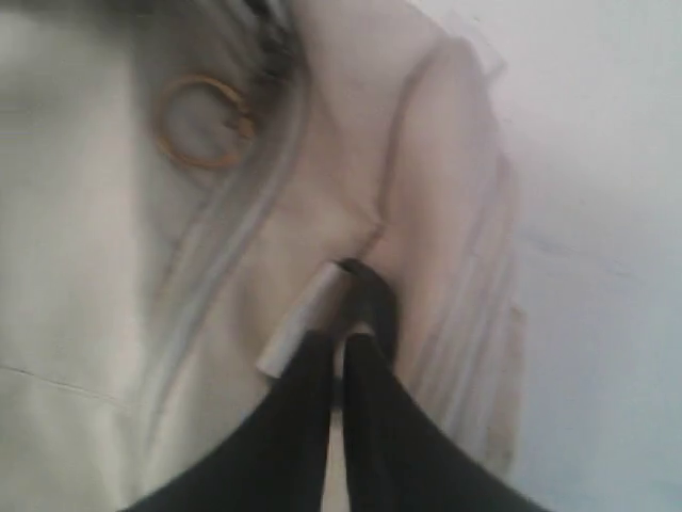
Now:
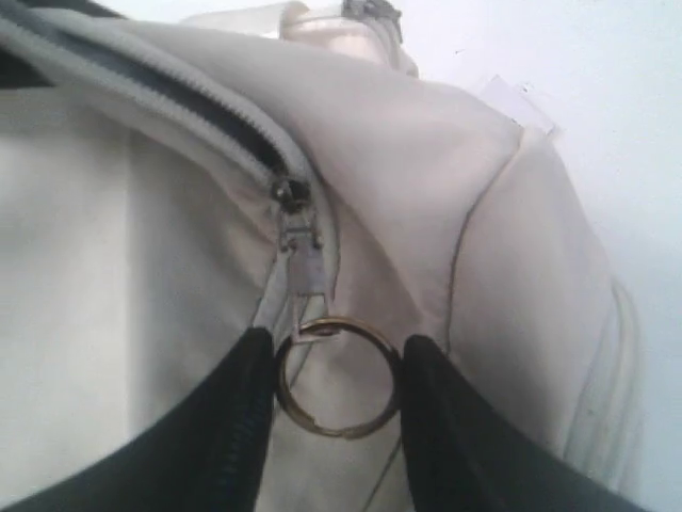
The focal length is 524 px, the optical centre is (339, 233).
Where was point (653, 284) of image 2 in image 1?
[571, 206]
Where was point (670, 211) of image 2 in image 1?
[591, 146]
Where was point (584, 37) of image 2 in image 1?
out of view
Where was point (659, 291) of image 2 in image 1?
[575, 212]
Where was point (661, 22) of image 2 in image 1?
out of view
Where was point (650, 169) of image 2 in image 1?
[578, 109]
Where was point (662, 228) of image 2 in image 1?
[583, 160]
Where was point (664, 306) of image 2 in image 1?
[578, 224]
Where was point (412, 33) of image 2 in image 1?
out of view
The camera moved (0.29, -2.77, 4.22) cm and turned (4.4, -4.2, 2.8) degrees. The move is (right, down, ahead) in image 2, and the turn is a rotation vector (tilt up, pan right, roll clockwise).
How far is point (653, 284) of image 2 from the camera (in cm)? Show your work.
Match in image 1: (571, 206)
Lens distortion: small
Without the rotation = (571, 206) rotated by (-4.4, 4.2, -2.8) degrees = (617, 233)
Disparity in y = 233 − 284 = -51 px
Pixels from centre = 233 − 233 = 0 px
Depth = (focal length × move down − pixels from centre × move ahead) ÷ disparity = (524 × (-2.77) − 0 × 4.22) ÷ (-51) = (-1451.48 − 0) ÷ (-51) = -1451.48 ÷ (-51) = 28.5 cm
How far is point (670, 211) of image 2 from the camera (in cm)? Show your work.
Match in image 1: (591, 146)
Lens distortion: small
Without the rotation = (591, 146) rotated by (-4.4, 4.2, -2.8) degrees = (633, 171)
Disparity in y = 171 − 211 = -40 px
Pixels from centre = 171 − 233 = -62 px
Depth = (focal length × move down − pixels from centre × move ahead) ÷ disparity = (524 × (-2.77) − (-62) × 4.22) ÷ (-40) = (-1451.48 − (-261.64)) ÷ (-40) = -1189.84 ÷ (-40) = 29.7 cm
